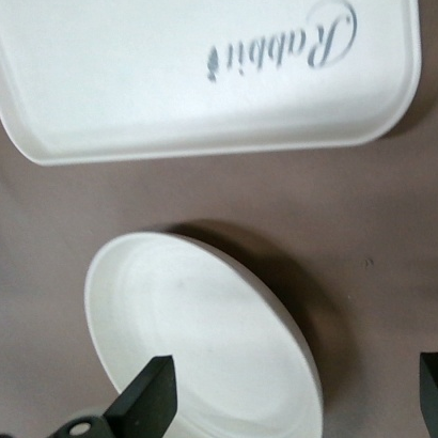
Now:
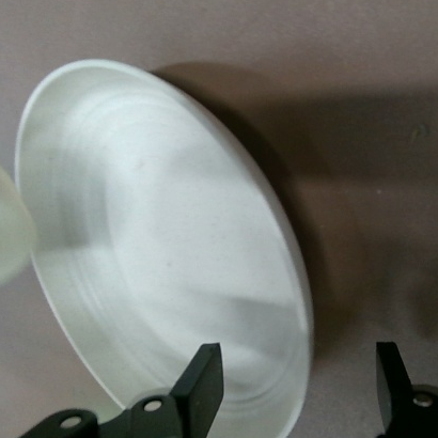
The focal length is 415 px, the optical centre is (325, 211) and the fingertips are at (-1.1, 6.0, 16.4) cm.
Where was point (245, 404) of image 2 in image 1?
out of view
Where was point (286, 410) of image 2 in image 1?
out of view
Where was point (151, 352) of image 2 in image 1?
[200, 414]
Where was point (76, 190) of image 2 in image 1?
[130, 303]
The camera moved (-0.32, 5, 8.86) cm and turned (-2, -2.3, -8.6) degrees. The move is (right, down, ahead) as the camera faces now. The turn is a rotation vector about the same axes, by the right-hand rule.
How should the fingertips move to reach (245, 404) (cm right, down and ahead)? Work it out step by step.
In image 1: out of view, so can't triangulate
Depth by eye ≈ 20.9 cm
Right of the camera = (x - centre x) * depth / focal length = (245 - 325) * 20.9 / 415 = -4.0 cm
Down from the camera = (y - centre y) * depth / focal length = (404 - 211) * 20.9 / 415 = 9.7 cm
From the fingertips = (right, down, depth) - fingertips = (-4.0, 9.7, 20.9) - (-1.1, 6.0, 16.4) = (-2.9, 3.7, 4.5) cm
Would closing now pinch that exact spot? no
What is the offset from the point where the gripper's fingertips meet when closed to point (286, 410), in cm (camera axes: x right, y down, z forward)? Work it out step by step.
In image 1: out of view, so can't triangulate
Depth by eye ≈ 17.6 cm
Right of the camera = (x - centre x) * depth / focal length = (286 - 325) * 17.6 / 415 = -1.7 cm
Down from the camera = (y - centre y) * depth / focal length = (410 - 211) * 17.6 / 415 = 8.4 cm
From the fingertips = (right, down, depth) - fingertips = (-1.7, 8.4, 17.6) - (-1.1, 6.0, 16.4) = (-0.6, 2.4, 1.2) cm
Would closing now pinch that exact spot? no
